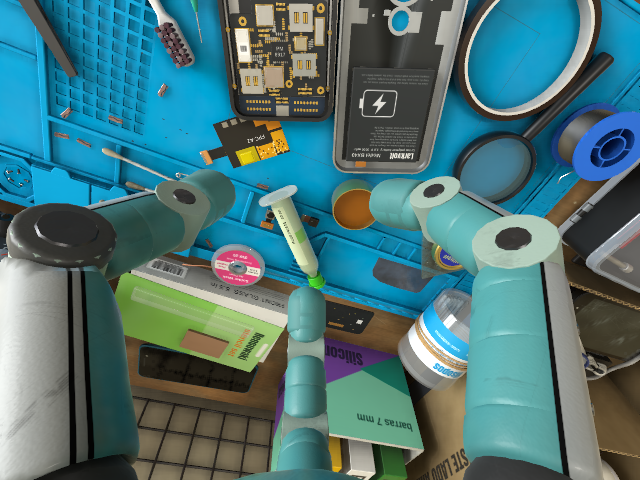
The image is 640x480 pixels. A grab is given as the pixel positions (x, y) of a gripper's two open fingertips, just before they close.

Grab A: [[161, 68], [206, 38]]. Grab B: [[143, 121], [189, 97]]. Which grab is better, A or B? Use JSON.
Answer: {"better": "A", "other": "misses"}

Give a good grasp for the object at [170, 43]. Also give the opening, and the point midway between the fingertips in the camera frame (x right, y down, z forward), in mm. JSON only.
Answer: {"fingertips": [[157, 56], [198, 31]], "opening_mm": 32, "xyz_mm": [-90, -123, 203]}

